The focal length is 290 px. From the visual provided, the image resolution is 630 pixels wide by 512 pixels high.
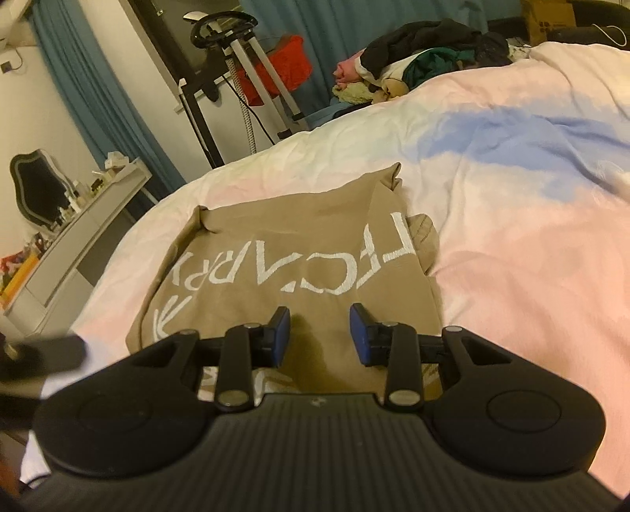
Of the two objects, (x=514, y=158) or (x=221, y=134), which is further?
(x=221, y=134)

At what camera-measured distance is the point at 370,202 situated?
0.729 feet

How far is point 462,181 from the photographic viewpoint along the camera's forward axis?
247 millimetres

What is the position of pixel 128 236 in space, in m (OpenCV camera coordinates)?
(-0.418, -0.019, 0.542)

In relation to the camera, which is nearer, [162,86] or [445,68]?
[445,68]

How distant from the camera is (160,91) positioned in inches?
54.98

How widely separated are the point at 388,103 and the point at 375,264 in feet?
1.364

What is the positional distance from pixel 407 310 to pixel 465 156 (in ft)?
0.689

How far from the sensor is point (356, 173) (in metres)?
0.348

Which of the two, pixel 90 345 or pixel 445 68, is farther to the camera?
pixel 445 68

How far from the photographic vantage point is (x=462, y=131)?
30.5 centimetres

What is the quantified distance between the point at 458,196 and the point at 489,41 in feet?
3.399

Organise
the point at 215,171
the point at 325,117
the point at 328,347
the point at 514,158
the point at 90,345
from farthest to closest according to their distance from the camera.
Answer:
the point at 325,117, the point at 215,171, the point at 90,345, the point at 514,158, the point at 328,347

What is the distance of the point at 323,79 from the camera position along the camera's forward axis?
1288mm

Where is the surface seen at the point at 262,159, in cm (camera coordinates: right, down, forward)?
(-10.4, -15.6, 51.1)

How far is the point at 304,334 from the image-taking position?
0.516 feet

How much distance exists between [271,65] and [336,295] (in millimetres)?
1111

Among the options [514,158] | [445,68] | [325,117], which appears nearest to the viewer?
[514,158]

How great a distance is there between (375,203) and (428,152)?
5.81 inches

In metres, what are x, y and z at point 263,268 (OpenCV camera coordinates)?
(-0.041, 0.016, 0.208)

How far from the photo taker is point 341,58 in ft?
4.004

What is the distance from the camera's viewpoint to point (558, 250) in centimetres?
15.1

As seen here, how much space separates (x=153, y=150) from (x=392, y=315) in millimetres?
1870
